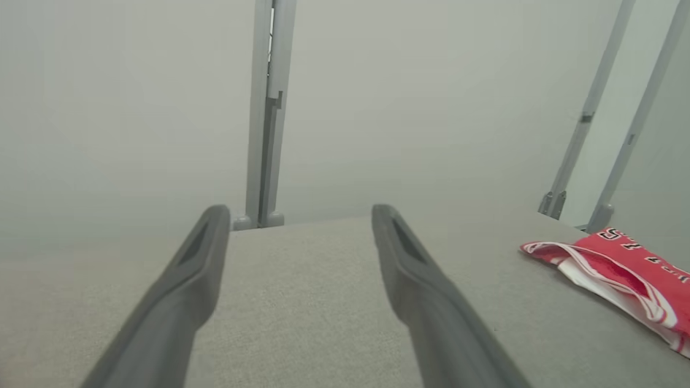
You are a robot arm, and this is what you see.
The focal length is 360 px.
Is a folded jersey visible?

Yes.

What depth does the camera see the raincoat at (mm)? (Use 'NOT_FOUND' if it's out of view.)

NOT_FOUND

